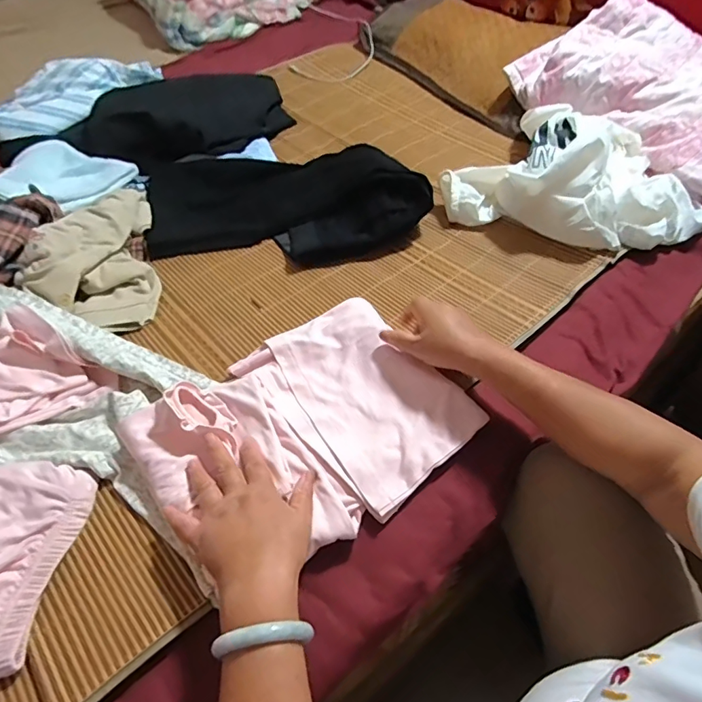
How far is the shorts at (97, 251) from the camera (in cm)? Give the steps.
Endpoints: (14, 285), (161, 285)
Physical size: about 21.9 cm
Size in the image = 161 - 14 = 147 px
Focal length: about 470 px
Depth = focal length * physical size / size in the image = 470 * 21.9 / 147 = 70.0 cm
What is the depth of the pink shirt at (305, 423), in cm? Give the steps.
Endpoints: (159, 508), (421, 363)
Physical size: about 32.8 cm
Size in the image = sqrt((421 - 159)^2 + (508 - 363)^2) = 299 px
Depth = focal length * physical size / size in the image = 470 * 32.8 / 299 = 51.6 cm
